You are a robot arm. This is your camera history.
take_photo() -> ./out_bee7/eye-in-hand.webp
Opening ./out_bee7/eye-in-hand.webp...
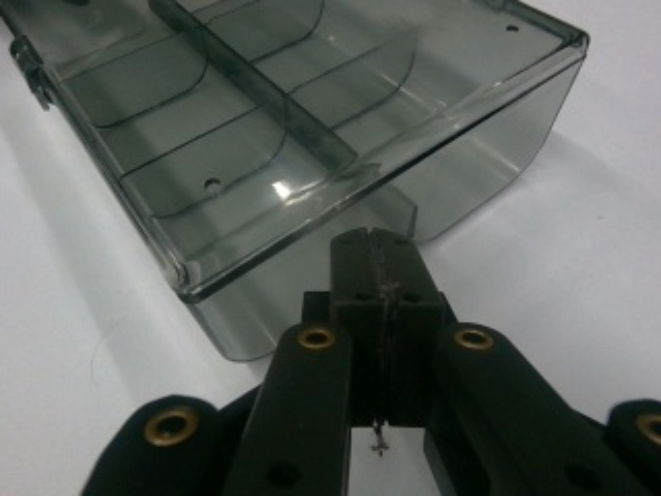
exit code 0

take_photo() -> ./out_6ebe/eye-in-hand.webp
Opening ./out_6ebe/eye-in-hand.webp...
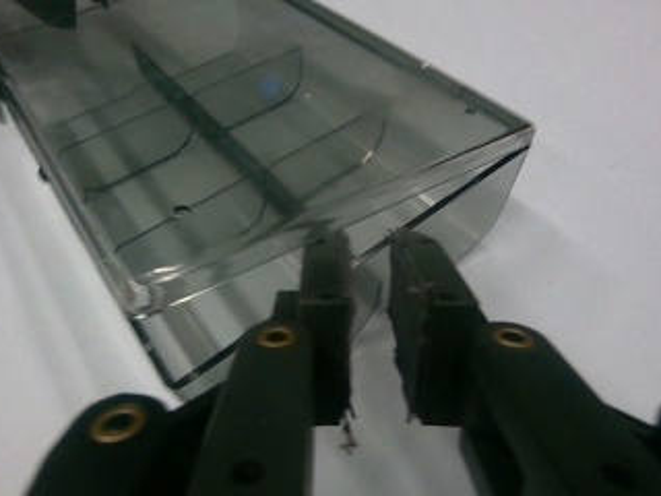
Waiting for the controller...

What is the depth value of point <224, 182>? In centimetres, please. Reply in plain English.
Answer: The picture puts point <224, 182> at a depth of 18.8 centimetres.
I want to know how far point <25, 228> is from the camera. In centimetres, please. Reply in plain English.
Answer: The picture puts point <25, 228> at a depth of 18.0 centimetres.
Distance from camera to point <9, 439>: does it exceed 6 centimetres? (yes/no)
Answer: yes
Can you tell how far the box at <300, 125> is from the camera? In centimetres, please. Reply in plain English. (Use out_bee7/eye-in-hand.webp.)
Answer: The box at <300, 125> has a depth from the camera of 17.1 centimetres.
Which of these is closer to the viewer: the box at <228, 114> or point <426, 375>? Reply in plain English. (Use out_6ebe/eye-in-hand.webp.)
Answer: The nearer to the camera, of the box at <228, 114> and point <426, 375>, is point <426, 375>.
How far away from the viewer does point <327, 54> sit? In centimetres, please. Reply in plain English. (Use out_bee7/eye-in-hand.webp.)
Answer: The distance from the camera to point <327, 54> is 20.2 centimetres.
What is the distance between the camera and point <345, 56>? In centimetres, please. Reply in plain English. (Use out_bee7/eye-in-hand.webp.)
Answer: Point <345, 56> has a depth from the camera of 20.0 centimetres.
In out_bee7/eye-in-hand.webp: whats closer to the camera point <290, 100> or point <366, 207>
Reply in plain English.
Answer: Between point <290, 100> and point <366, 207>, the one more in the foreground is point <366, 207>.
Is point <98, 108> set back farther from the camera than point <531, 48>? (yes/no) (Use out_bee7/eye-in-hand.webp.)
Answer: yes
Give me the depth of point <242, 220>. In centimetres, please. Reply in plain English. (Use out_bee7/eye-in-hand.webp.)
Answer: Point <242, 220> appears at a camera distance of 14.9 centimetres.
